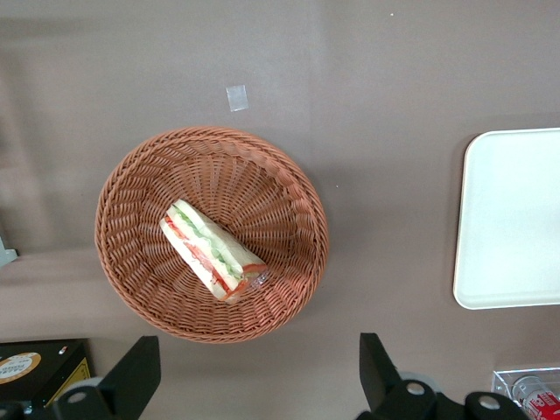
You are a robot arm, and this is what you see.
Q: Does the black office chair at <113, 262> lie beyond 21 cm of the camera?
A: Black office chair not visible.
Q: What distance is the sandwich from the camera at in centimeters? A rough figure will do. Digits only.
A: 39
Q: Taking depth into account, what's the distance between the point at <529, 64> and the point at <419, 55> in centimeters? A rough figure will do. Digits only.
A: 14
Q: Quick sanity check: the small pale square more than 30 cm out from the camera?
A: Yes.
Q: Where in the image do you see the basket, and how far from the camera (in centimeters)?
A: <131, 192>, 44 cm
